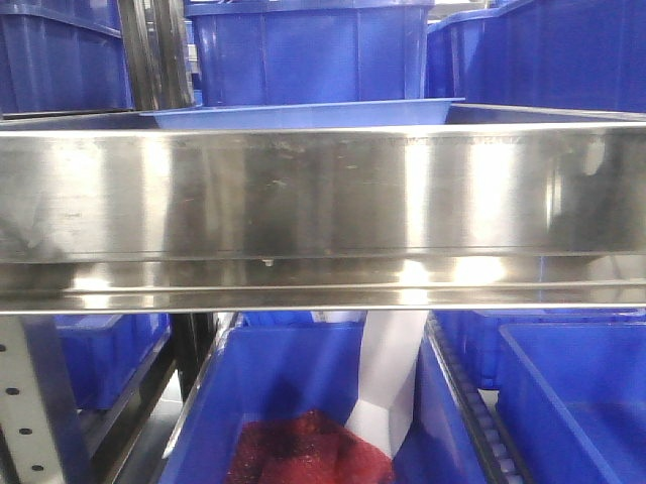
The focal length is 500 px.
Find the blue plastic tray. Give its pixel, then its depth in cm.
(390, 113), 49.1 cm
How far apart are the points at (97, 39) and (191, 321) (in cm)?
65.9
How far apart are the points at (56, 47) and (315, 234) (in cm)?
73.2
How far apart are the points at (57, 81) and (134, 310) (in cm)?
66.3
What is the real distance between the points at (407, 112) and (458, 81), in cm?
43.3
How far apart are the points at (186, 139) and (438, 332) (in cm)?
109.0
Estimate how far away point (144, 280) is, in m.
0.302
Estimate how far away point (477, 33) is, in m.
0.825
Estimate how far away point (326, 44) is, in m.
0.722
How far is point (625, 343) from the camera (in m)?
0.895
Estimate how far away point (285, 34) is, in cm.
71.8
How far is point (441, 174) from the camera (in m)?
0.254
